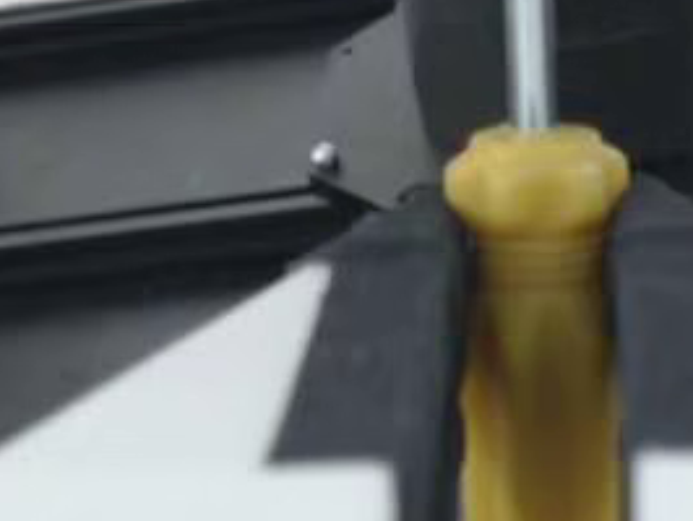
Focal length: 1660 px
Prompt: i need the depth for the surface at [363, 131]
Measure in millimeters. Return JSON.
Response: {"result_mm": 564}

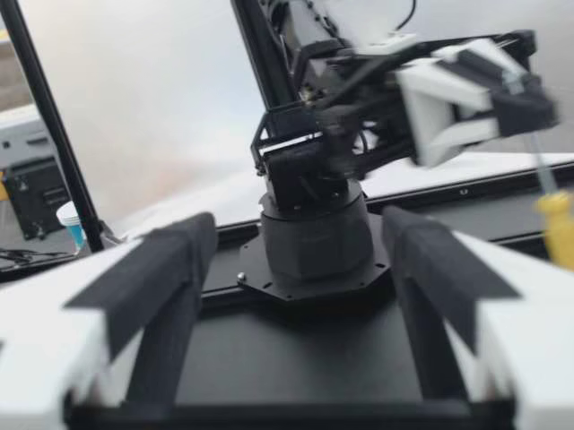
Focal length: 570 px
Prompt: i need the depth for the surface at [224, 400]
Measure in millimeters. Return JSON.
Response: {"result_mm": 514}

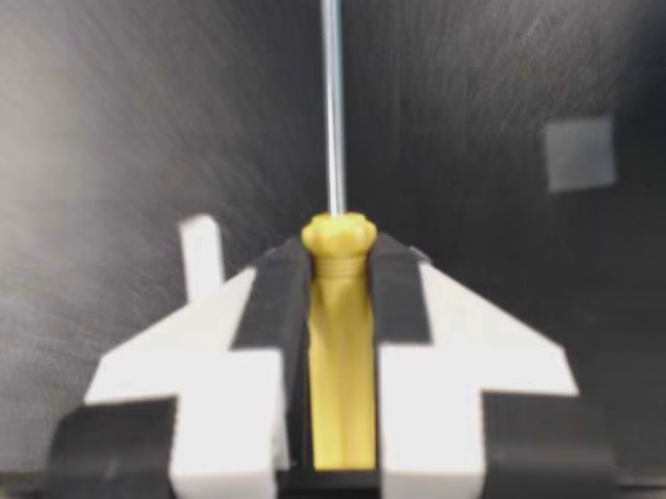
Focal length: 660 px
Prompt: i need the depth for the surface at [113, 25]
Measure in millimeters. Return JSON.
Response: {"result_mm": 188}

